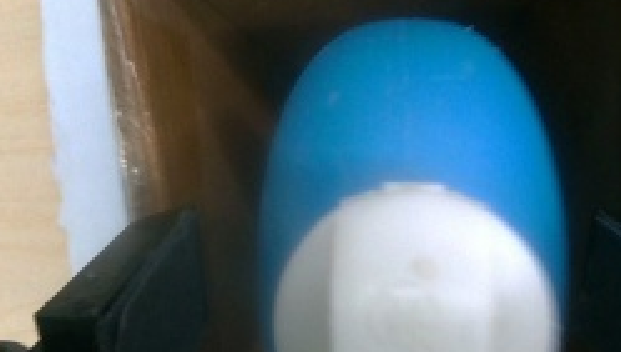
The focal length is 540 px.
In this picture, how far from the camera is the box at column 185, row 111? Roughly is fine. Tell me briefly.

12 cm.

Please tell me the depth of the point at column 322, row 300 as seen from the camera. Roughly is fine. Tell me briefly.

Maybe 6 cm.

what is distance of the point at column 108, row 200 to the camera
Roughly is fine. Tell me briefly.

About 29 cm.

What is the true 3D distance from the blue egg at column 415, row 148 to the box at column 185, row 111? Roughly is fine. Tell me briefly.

approx 6 cm

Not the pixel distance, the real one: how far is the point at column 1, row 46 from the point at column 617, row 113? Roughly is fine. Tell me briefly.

Around 31 cm.

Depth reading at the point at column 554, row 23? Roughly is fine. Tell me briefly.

Maybe 14 cm.

